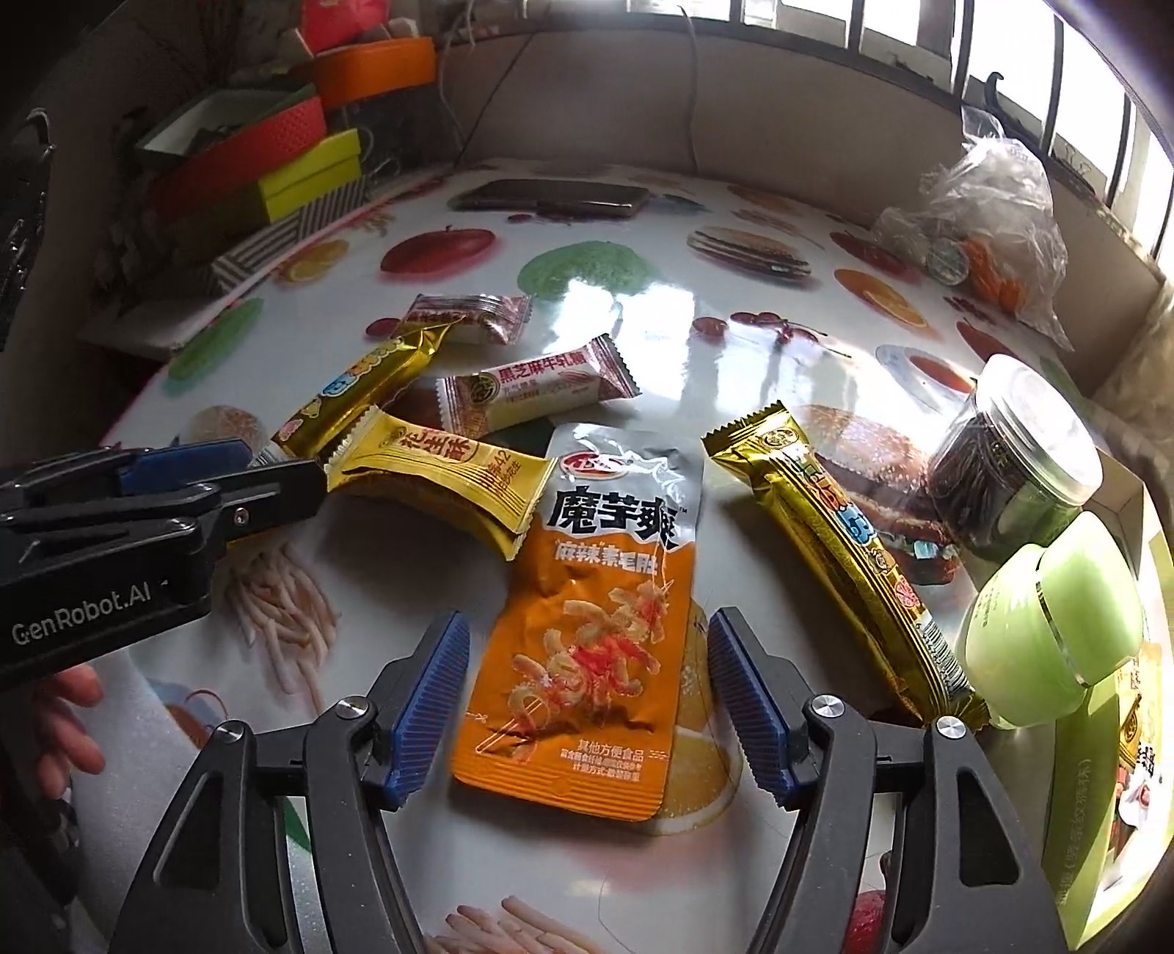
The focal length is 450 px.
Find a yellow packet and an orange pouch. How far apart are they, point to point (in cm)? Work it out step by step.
Yellow packet: at (483, 488), depth ≈ 12.7 cm
Orange pouch: at (572, 707), depth ≈ 10.4 cm
Difference across the image ≈ 6.1 cm
Depth difference = 12.7 − 10.4 = 2.3 cm
Straight-line distance = √(difference across the image² + depth difference²) = √(6.1² + 2.3²) = 6.5 cm
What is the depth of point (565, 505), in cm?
14.0
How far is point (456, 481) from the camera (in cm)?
12.6
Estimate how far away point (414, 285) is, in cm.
24.1
